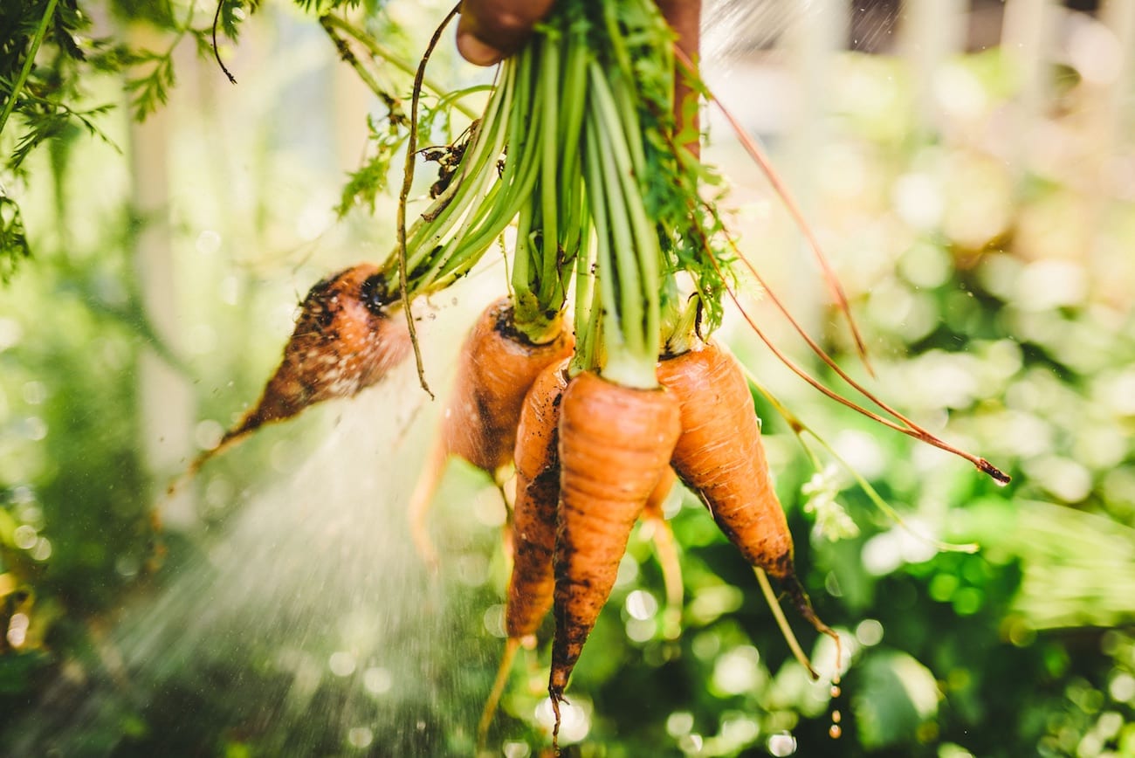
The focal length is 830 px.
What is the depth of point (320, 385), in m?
0.322
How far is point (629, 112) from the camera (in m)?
0.232
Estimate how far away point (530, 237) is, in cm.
26.6
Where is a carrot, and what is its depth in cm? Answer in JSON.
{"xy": [533, 524], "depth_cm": 31.3}
